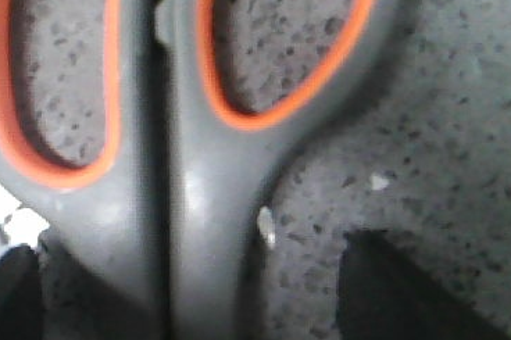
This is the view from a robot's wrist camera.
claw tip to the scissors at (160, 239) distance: 12 mm.
